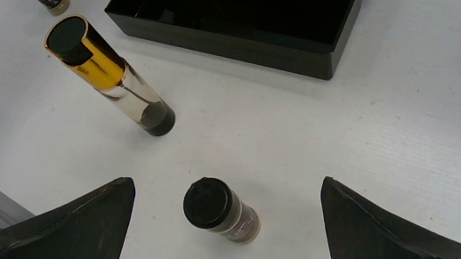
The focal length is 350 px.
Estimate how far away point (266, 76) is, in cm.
42.6
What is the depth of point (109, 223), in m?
0.124
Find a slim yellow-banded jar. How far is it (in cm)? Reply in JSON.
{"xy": [74, 41], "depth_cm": 28.7}
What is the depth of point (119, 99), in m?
0.354
